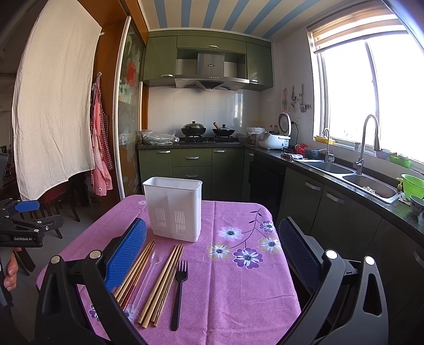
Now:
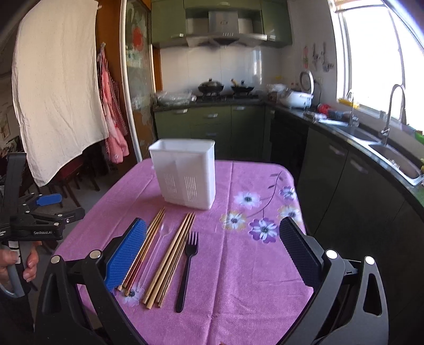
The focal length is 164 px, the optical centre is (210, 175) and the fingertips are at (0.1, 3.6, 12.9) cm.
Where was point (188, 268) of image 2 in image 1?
[180, 292]
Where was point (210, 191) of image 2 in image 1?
[197, 225]
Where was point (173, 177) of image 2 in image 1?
[164, 211]
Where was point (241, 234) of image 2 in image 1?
[227, 262]
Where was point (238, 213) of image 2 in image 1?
[222, 245]
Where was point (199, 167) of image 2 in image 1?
[189, 203]
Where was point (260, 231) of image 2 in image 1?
[243, 258]
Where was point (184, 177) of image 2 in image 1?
[174, 212]
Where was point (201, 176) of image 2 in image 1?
[189, 211]
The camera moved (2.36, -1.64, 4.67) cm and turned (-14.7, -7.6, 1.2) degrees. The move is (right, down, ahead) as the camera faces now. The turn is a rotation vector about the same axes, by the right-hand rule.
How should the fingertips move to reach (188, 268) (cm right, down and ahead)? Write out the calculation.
In image 1: (180, 292)
Lens distortion: too large to triangulate
Depth ≈ 26.3 cm
Right of the camera ≈ -4.0 cm
Down from the camera ≈ 17.2 cm
Offset = (right, down, depth) - fingertips = (-4.0, 17.2, 26.3) - (0.1, 3.6, 12.9) = (-4.1, 13.6, 13.4) cm
Between the fingers? no
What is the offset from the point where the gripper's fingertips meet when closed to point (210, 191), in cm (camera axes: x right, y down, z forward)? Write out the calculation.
In image 1: (197, 225)
Lens distortion: too large to triangulate
Depth ≈ 37.0 cm
Right of the camera = (x - centre x) · depth / focal length = (210 - 210) · 37.0 / 164 = 0.0 cm
Down from the camera = (y - centre y) · depth / focal length = (191 - 175) · 37.0 / 164 = 3.6 cm
Offset = (right, down, depth) - fingertips = (0.0, 3.6, 37.0) - (0.1, 3.6, 12.9) = (-0.1, 0.0, 24.1) cm
Between the fingers? no
